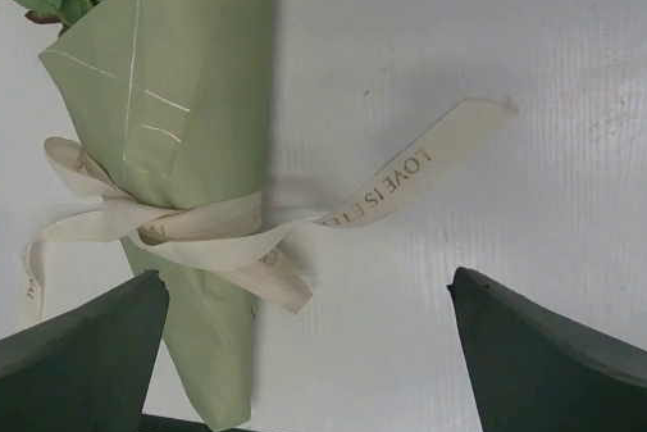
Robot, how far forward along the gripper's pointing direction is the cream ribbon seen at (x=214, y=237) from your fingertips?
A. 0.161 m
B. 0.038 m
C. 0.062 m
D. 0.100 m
D
